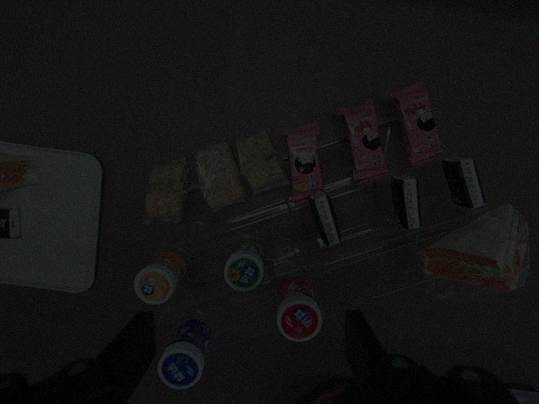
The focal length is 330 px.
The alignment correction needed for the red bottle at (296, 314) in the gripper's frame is 1.4 inches to the right and 4.3 inches down.
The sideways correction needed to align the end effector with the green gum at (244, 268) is 1.3 inches to the left.
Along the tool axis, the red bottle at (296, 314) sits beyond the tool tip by 8.7 inches.
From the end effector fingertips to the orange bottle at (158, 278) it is 12.9 inches.
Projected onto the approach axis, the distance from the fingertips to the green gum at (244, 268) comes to 11.3 inches.
